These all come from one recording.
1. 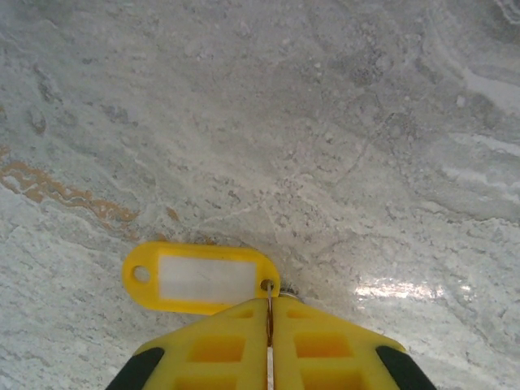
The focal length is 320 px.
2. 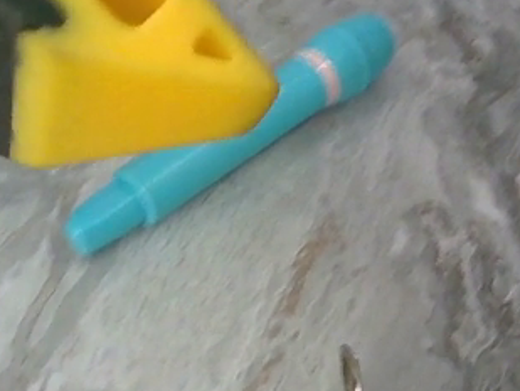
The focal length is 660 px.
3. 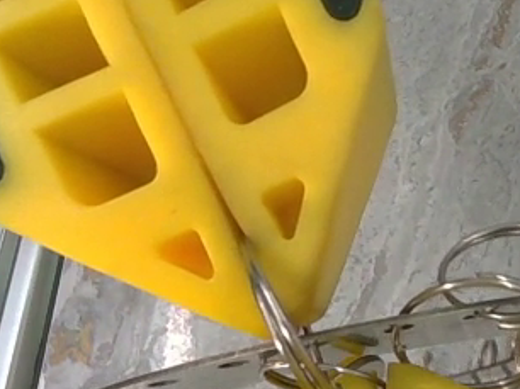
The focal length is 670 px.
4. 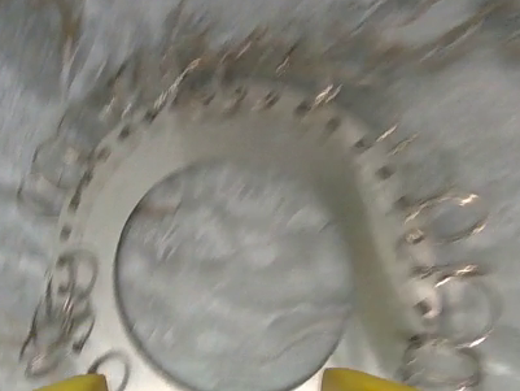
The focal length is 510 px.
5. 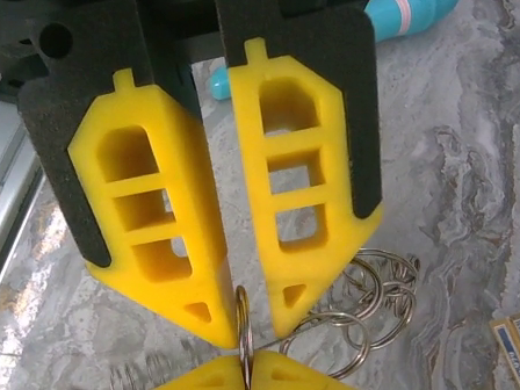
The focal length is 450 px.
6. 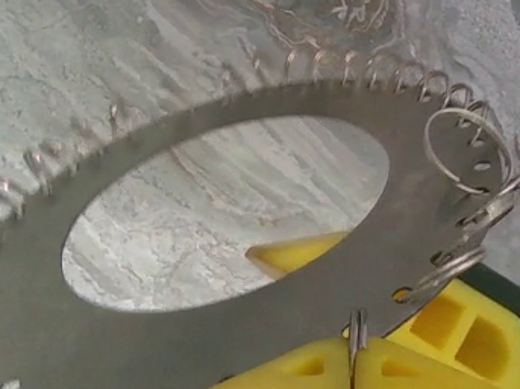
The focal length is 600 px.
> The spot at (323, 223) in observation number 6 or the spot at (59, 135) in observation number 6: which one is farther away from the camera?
It would be the spot at (323, 223) in observation number 6.
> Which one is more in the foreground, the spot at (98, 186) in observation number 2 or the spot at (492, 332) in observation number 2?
The spot at (492, 332) in observation number 2, I think.
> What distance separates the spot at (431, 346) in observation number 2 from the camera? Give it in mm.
I'd estimate 299 millimetres.
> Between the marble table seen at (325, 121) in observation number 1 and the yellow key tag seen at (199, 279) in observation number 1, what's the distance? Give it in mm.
Approximately 60 millimetres.
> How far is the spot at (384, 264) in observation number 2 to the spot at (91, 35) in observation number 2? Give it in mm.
Looks like 269 millimetres.
